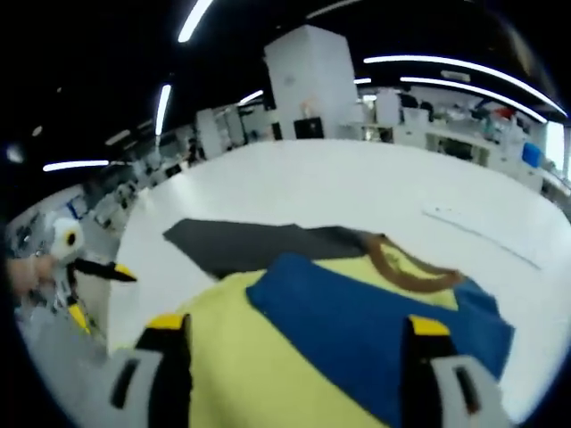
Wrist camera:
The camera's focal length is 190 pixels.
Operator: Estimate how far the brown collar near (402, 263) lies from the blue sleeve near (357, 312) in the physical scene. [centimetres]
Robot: About 8.9 cm
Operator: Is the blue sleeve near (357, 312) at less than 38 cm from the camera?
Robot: Yes
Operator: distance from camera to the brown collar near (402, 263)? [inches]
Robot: About 7.9 in
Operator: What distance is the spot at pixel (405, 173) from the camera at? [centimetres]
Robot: About 45.3 cm
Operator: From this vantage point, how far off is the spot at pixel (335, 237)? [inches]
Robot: About 10.6 in
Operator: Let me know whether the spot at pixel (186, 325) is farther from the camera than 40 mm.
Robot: Yes
